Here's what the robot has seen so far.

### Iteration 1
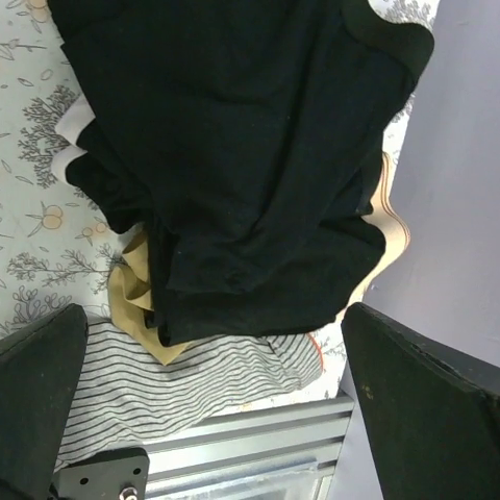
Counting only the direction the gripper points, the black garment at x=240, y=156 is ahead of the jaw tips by 4.8in.

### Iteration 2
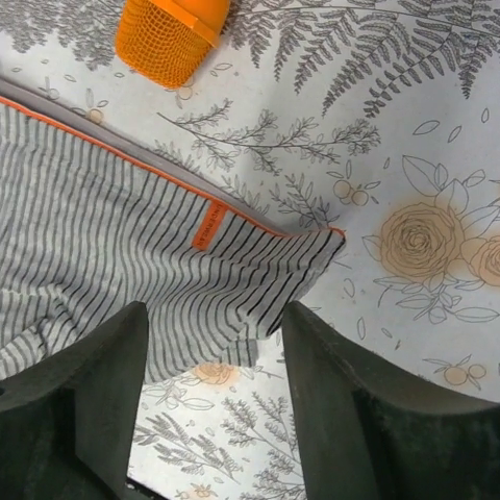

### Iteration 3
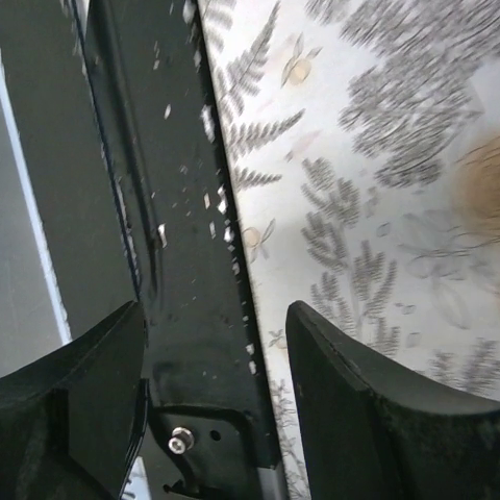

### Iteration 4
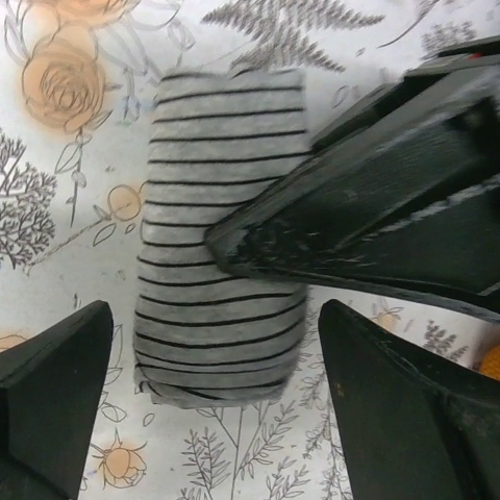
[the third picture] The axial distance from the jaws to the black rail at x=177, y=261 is 2.4in.
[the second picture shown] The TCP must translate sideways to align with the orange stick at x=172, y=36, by 0.8in to the left.
